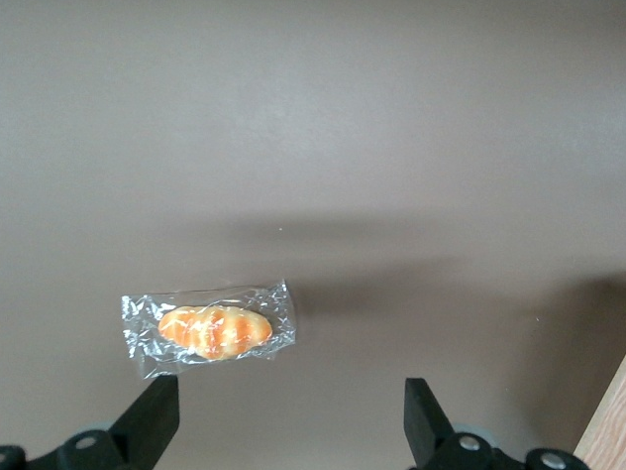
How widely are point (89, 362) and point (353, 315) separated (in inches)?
13.21

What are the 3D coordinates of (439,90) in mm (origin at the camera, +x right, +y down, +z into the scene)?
(144, -165, 438)

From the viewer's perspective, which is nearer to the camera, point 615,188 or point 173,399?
point 173,399

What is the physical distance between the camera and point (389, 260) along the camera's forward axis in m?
0.474

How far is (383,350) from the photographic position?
497 millimetres

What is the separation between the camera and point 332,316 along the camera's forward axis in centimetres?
48.4

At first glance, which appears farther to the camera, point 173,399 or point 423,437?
point 173,399

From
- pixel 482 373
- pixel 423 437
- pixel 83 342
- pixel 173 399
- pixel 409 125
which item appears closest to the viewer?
pixel 423 437

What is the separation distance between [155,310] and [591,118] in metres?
0.568

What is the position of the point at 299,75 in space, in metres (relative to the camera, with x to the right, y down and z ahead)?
(-0.015, -0.177, 0.429)

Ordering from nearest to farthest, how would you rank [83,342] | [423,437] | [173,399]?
[423,437] < [173,399] < [83,342]

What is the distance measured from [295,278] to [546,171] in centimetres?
33.1

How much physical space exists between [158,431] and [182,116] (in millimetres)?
373

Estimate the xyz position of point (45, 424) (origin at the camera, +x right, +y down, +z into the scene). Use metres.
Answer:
(-0.344, 0.243, 0.490)

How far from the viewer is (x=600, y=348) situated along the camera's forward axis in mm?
510

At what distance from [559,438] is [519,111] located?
1.495 ft

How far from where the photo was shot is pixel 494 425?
52.7 cm

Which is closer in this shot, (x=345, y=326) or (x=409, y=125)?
(x=409, y=125)

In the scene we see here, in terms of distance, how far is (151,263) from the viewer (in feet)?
1.509

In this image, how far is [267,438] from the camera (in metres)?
0.511

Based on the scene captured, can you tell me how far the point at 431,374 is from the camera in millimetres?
507

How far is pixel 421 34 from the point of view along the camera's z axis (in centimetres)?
42.6

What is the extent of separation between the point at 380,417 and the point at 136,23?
0.560m
